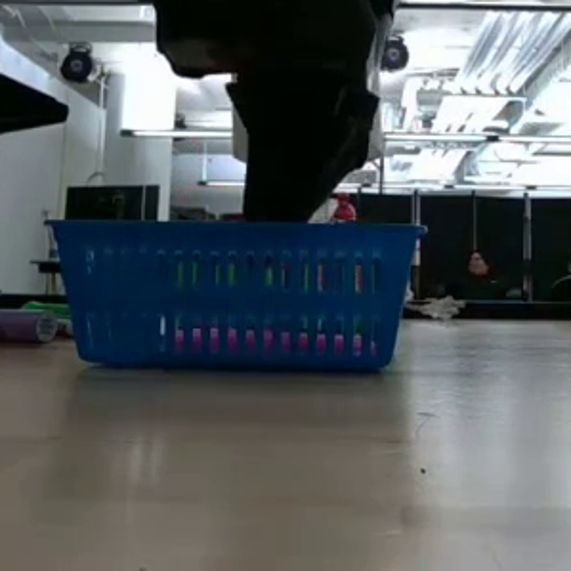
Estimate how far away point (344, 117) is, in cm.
26.7
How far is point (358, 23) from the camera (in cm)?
22.1
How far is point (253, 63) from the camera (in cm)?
33.2
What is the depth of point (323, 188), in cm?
32.1
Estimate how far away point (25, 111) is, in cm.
37.5
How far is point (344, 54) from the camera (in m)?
0.219
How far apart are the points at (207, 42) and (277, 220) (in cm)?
9.6
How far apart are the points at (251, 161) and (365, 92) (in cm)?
6.9
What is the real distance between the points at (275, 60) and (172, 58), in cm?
7.6
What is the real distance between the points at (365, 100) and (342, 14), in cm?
9.9
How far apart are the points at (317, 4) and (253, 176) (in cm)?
9.0
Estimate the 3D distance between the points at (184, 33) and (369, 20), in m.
0.111
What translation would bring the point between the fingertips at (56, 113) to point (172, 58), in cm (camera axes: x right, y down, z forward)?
9.4, -1.6, -7.0
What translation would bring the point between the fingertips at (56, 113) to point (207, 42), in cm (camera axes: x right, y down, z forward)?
11.5, -1.9, -8.7
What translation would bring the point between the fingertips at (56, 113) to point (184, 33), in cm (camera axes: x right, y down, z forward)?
10.7, -2.0, -9.8
